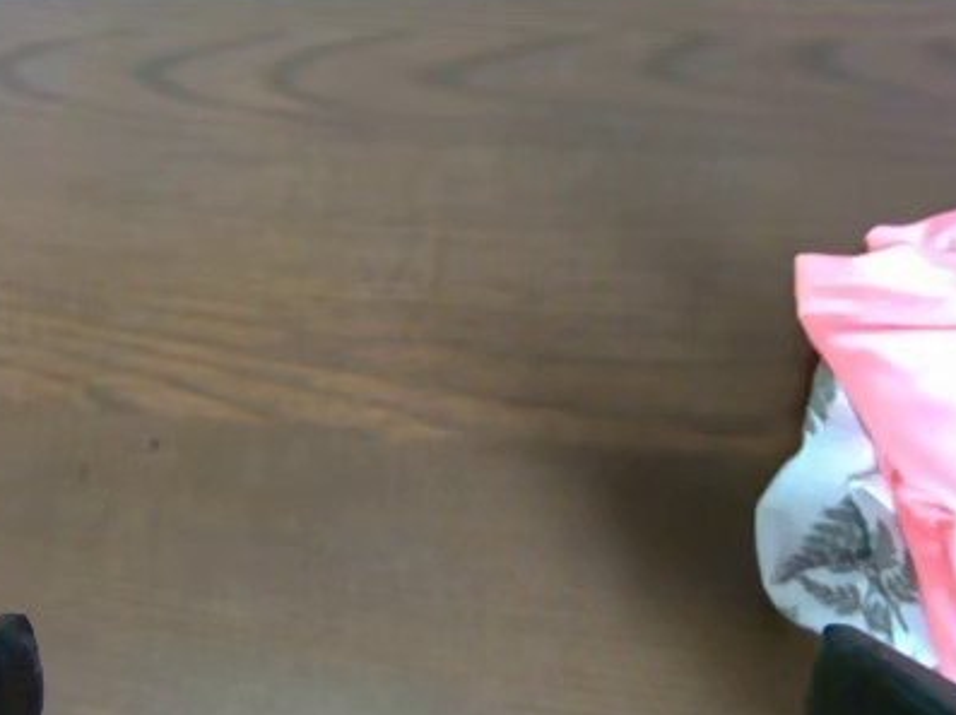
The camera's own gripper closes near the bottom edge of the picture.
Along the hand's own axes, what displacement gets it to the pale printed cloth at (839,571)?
172 mm right / 128 mm down / 193 mm forward

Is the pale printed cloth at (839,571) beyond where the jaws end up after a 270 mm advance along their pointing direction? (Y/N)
N

